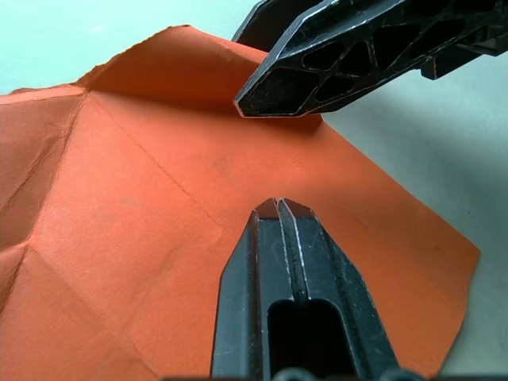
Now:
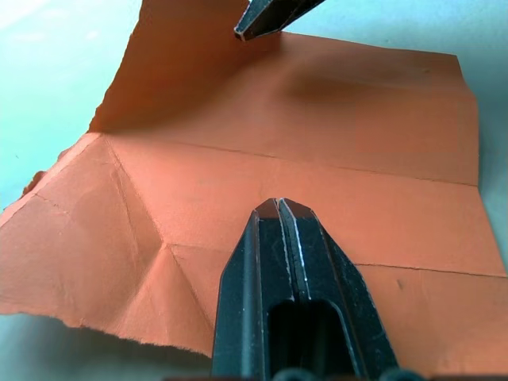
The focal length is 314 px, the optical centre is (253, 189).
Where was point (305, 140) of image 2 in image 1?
hidden
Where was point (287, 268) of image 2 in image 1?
on the gripper
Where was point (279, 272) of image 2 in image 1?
on the gripper
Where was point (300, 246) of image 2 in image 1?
on the gripper
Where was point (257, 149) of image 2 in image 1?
hidden
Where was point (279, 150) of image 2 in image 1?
hidden
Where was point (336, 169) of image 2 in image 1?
hidden
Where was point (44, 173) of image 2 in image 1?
out of view
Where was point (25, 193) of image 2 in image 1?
out of view
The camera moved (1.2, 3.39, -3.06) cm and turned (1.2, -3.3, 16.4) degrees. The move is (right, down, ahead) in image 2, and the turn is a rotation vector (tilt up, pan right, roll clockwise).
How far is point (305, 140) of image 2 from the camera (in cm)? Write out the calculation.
Same point in image 1: hidden, so can't triangulate
Depth ≈ 12.6 cm
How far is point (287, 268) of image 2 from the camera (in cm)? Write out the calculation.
Same point in image 1: it moves with the camera, so can't triangulate
Depth ≈ 6.3 cm
